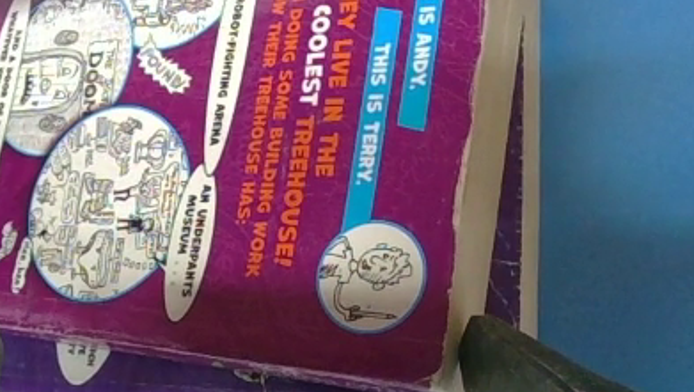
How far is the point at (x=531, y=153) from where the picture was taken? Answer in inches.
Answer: 7.3 inches.
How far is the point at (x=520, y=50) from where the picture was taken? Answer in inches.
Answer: 6.9 inches.
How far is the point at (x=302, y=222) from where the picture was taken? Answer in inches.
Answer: 6.5 inches.
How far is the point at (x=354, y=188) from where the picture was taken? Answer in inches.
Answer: 6.4 inches.
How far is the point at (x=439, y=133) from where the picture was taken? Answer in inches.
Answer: 6.2 inches.
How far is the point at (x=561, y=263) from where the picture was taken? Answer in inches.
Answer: 7.5 inches.
